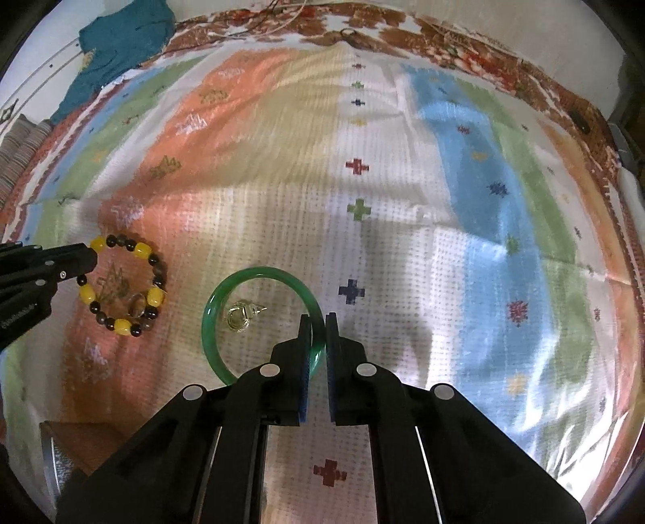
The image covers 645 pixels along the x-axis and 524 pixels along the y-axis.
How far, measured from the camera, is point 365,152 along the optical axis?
0.669 feet

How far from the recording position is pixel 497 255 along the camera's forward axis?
0.165 meters

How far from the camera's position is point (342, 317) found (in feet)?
0.485

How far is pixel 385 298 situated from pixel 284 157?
0.142 meters

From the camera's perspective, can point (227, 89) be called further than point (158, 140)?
Yes

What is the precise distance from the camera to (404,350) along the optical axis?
0.450 feet

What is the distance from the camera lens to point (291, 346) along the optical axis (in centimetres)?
9.5

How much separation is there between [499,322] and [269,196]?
7.64 inches

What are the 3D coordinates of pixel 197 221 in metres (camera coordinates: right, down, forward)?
(-0.093, -0.032, 0.167)

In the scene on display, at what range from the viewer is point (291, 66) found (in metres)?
0.285

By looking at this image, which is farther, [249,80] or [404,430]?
[249,80]

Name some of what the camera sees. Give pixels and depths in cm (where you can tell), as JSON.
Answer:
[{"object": "striped woven cloth", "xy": [403, 193], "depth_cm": 17.9}, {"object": "smooth green bangle", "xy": [258, 322]}]

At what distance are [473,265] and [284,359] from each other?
15.1cm

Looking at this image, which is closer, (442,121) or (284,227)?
(284,227)

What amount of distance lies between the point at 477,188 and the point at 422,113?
0.127 metres

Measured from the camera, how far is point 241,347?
0.141m

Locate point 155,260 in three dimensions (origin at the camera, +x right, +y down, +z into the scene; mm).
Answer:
(-128, -2, 159)

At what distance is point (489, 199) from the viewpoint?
0.613 ft
